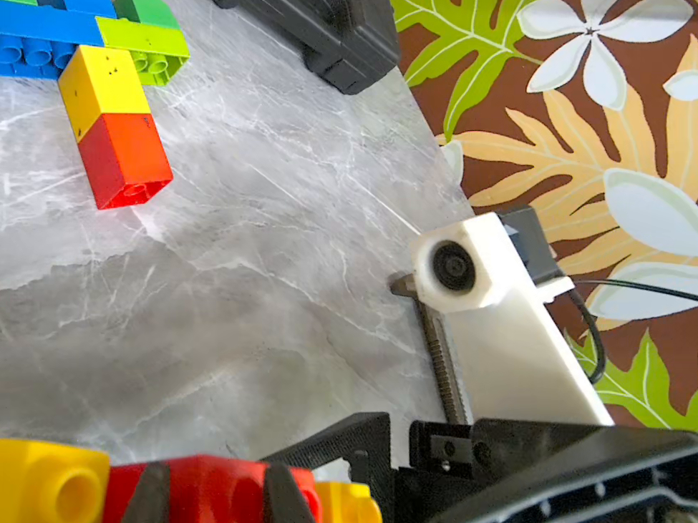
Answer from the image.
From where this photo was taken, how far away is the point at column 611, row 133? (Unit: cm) It's roughly 62.0 cm from the lens.
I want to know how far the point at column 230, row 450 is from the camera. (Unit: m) Estimated at 0.256 m.
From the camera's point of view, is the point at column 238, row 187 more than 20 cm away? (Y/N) Y
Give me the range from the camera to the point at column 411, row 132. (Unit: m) The camera is 0.592 m from the point at column 411, row 132.
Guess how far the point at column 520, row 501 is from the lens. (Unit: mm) That's 129 mm.
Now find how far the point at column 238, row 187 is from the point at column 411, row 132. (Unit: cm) 31.5 cm
